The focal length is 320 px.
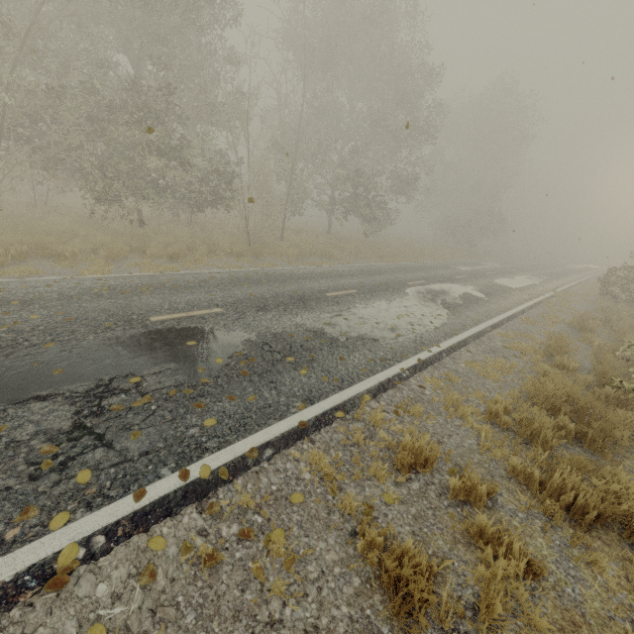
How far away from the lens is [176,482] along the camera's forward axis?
303 centimetres

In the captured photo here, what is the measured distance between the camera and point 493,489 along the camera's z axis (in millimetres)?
3496

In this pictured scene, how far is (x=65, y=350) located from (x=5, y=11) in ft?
49.6

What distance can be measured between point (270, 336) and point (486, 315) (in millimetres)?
7986

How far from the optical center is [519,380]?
6.68m

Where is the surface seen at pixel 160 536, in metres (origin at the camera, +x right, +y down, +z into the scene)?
(-1.30, 1.82, 2.63)

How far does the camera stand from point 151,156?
43.9 feet

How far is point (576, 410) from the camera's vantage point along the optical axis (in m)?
5.89

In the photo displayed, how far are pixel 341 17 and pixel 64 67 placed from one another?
1541 cm

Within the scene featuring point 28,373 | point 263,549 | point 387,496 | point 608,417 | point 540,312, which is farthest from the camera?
point 540,312

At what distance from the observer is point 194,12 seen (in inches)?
518

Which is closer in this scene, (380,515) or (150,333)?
(380,515)

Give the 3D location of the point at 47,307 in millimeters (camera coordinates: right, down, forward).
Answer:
(-4973, -173, 5840)

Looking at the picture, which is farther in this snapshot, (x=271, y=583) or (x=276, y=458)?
(x=276, y=458)

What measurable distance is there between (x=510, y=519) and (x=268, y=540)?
8.54 ft

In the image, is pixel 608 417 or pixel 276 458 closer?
pixel 276 458

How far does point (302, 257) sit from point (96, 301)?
1139cm

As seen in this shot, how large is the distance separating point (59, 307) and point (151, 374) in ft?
10.1

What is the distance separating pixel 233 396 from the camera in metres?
4.30

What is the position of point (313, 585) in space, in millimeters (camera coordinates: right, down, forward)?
(-28, 2156, 2541)

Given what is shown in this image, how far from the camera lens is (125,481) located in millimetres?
2939

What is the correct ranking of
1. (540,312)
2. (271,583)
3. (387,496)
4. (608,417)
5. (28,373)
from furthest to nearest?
(540,312)
(608,417)
(28,373)
(387,496)
(271,583)

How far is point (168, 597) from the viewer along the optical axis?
2.32 meters
